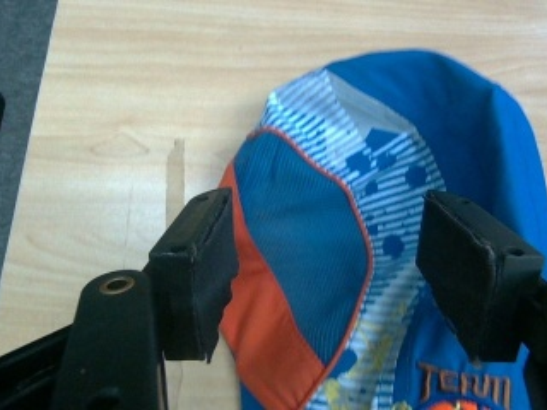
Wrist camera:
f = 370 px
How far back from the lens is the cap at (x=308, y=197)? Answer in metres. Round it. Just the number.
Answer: 0.18
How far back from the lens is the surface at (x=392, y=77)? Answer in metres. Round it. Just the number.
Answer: 0.16
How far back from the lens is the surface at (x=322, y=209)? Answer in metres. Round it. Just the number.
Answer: 0.18
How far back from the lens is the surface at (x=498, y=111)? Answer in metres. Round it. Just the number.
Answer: 0.13
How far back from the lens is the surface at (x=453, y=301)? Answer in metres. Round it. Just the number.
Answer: 0.08
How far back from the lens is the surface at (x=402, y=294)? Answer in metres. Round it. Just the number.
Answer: 0.15
